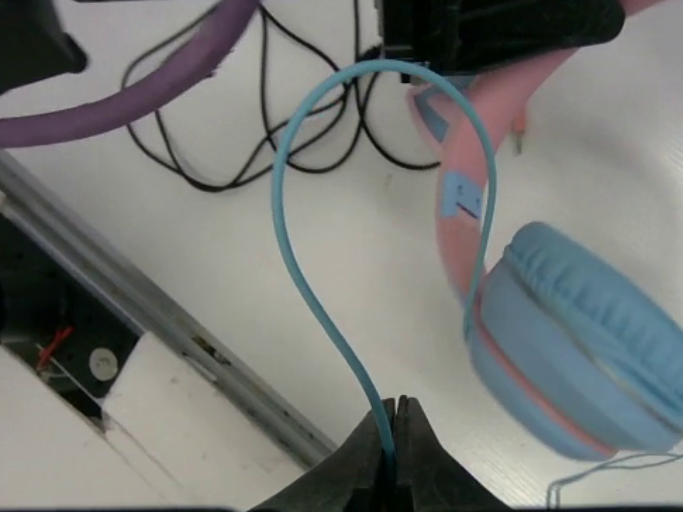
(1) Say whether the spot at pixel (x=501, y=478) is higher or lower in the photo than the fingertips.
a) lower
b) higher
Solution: a)
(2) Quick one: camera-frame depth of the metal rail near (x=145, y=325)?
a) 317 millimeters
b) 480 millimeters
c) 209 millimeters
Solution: b)
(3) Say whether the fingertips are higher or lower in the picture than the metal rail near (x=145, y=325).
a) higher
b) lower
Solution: b)
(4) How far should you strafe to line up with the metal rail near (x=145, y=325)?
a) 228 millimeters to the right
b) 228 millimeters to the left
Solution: b)
